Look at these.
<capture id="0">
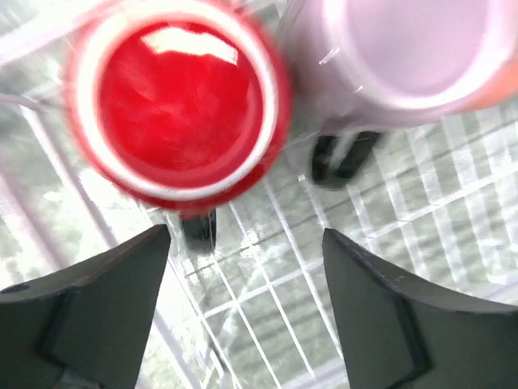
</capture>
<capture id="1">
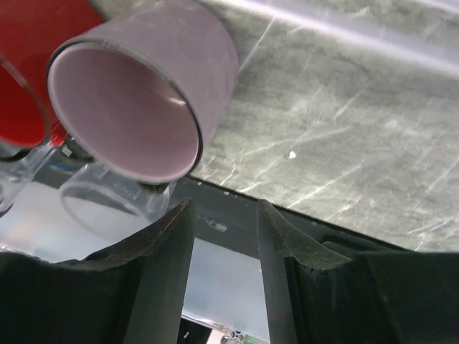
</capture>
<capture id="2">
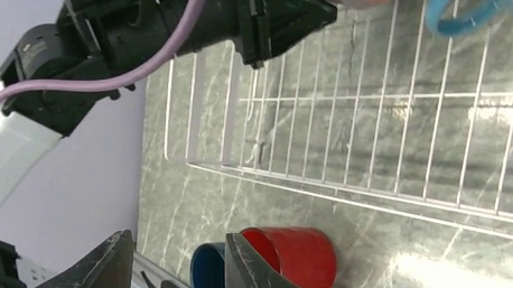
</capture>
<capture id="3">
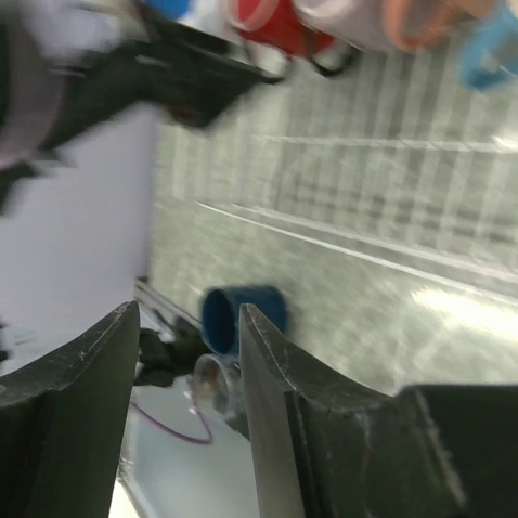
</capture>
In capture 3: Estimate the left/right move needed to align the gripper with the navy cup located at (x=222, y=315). 3.2 cm to the right to line up with the navy cup located at (x=222, y=315).
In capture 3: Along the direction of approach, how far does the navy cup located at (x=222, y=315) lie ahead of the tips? Approx. 23.4 cm.
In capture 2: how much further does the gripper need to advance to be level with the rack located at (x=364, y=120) 25.9 cm in the pointing direction.
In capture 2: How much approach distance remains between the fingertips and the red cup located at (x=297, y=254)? The red cup located at (x=297, y=254): 15.3 cm.
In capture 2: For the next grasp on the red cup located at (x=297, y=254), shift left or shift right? Looks like right.
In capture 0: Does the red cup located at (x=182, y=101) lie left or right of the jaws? That's left.
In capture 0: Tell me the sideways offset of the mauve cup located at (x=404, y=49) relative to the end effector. Around 6.7 cm to the right.
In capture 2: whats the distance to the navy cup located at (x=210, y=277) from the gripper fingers I'd put it at 43.8 cm.
